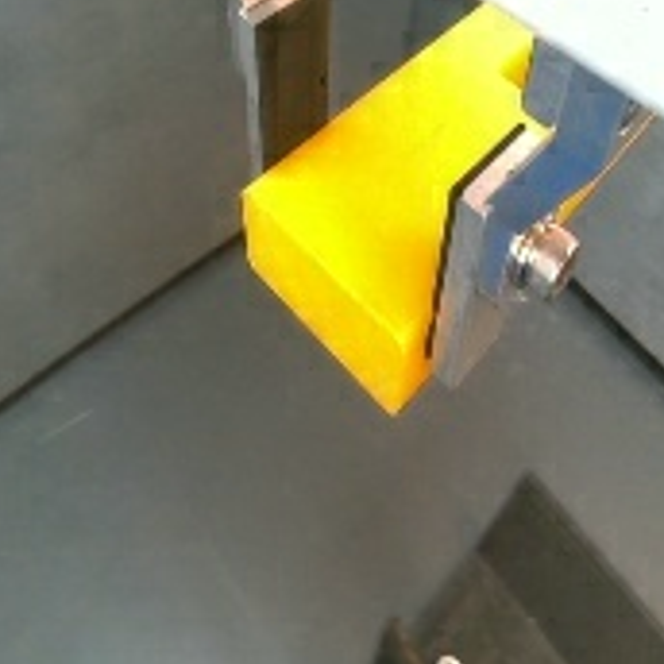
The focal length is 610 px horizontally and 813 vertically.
Question: Depth estimate for the spot at pixel (156, 221), please. Give it in meters. Reply in plain English.
Answer: That's 0.360 metres.

Question: Depth estimate for the spot at pixel (345, 276), please. Give it in meters. Reply in plain English.
Answer: That's 0.141 metres.

Question: Depth estimate for the spot at pixel (364, 148), please. Give it in meters. Reply in plain English.
Answer: That's 0.163 metres.

Question: Depth estimate for the spot at pixel (32, 272), please. Give it in meters. Reply in plain English.
Answer: That's 0.327 metres.

